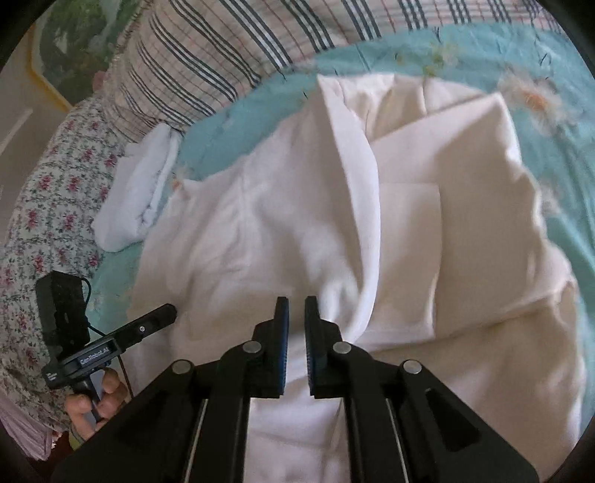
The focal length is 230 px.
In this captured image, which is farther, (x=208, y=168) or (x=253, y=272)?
(x=208, y=168)

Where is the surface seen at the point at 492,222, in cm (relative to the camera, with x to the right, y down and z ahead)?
(12.0, -1.4, 10.1)

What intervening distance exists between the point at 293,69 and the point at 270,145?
20.4 centimetres

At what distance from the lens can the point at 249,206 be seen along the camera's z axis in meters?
0.213

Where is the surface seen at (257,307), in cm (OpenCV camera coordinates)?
(-2.6, 4.4, 15.4)

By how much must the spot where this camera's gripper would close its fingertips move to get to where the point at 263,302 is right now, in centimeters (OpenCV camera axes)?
(-2.3, 0.4, 2.5)

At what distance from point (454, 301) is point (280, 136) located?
0.203m

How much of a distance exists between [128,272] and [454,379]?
0.566 metres

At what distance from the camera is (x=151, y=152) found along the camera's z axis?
458mm

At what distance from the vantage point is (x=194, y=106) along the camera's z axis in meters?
0.416

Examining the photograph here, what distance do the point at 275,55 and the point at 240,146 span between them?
6.98 inches

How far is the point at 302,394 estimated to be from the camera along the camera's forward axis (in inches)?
5.16

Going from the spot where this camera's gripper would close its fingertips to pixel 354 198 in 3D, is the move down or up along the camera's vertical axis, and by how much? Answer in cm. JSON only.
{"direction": "up", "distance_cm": 6.5}

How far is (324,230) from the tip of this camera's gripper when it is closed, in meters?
0.054

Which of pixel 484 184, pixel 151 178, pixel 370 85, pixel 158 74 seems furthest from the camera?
pixel 151 178

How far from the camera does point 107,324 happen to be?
1.211ft

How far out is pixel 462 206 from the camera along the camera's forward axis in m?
0.122

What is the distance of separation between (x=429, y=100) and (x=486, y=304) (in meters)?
0.176

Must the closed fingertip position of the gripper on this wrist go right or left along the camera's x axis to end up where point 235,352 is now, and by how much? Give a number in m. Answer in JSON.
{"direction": "left", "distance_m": 0.024}

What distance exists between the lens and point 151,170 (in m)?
0.460

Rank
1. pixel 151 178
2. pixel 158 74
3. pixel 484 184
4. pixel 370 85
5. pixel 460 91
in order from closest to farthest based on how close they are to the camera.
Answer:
pixel 484 184 → pixel 460 91 → pixel 370 85 → pixel 158 74 → pixel 151 178

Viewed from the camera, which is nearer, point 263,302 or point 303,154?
point 263,302

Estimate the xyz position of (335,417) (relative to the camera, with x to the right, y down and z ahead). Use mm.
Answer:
(25, 108, 112)

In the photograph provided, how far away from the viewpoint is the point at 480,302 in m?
0.093

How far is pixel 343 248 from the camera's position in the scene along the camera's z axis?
13.8 centimetres

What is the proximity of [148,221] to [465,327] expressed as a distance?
0.565 meters

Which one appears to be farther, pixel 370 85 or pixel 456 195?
pixel 370 85
